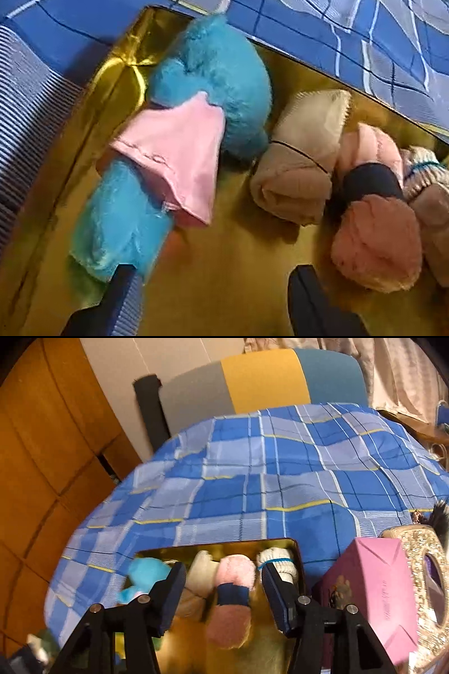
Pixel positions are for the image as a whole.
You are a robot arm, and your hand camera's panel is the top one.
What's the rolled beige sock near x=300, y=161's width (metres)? 0.044 m
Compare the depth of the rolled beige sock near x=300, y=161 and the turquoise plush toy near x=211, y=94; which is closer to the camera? the turquoise plush toy
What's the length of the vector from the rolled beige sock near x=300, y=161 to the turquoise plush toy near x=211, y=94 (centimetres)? 7.2 cm
